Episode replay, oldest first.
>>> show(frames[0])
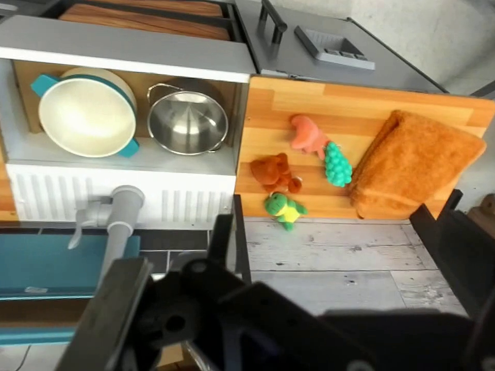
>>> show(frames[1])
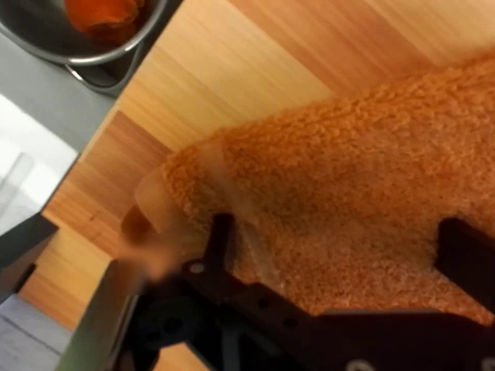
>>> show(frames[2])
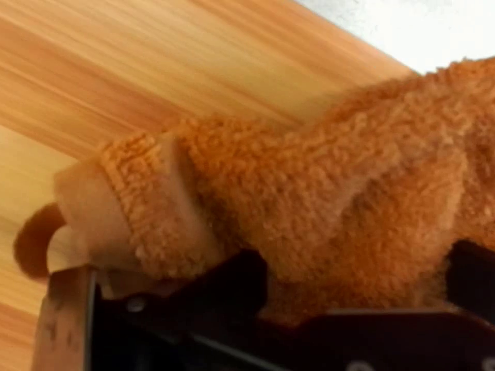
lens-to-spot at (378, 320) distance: 88 millimetres
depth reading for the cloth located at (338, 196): 113 millimetres
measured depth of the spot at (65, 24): 121 millimetres
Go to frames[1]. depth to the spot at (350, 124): 138 millimetres
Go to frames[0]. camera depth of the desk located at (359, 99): 539 millimetres
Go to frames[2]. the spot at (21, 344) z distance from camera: 146 millimetres
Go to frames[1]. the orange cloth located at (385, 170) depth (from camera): 142 millimetres
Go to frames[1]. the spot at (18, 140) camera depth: 169 millimetres
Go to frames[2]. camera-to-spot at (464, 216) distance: 117 millimetres
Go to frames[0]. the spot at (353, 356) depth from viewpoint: 69 millimetres
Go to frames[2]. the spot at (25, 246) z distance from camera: 137 millimetres
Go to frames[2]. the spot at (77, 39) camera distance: 122 millimetres
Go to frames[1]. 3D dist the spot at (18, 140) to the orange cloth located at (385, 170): 153 millimetres
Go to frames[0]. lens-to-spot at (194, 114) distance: 599 millimetres
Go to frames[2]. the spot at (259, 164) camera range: 113 millimetres
